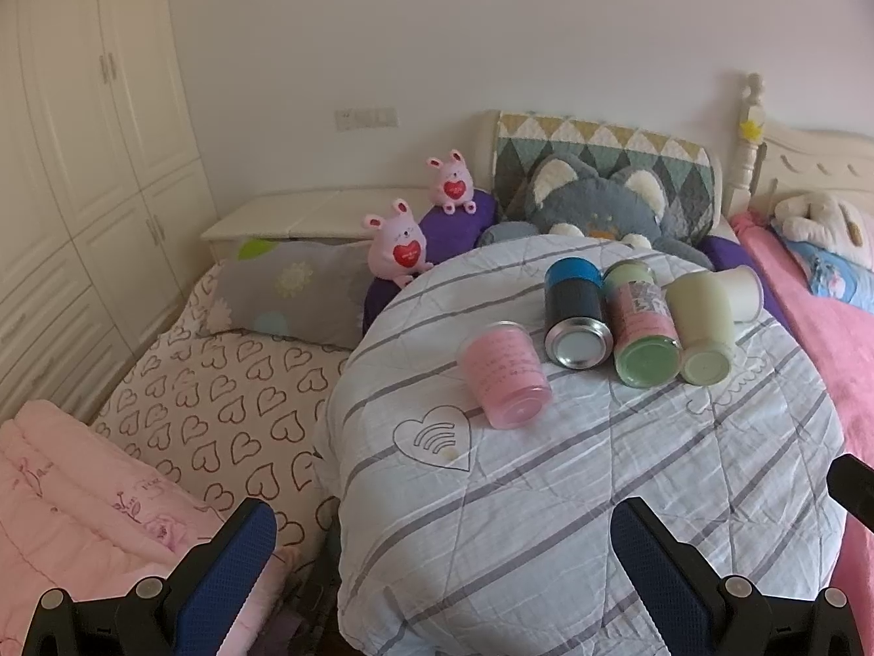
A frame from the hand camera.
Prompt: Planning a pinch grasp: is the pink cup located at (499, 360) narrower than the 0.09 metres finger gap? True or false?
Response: true

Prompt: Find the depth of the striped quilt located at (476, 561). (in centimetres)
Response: 25.5 centimetres

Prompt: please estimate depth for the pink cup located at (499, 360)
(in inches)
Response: 12.3 inches

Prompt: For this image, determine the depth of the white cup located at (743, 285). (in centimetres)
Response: 37.0 centimetres

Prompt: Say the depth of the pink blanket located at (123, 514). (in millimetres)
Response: 511 millimetres

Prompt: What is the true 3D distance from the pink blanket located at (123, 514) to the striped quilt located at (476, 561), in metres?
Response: 0.636 metres

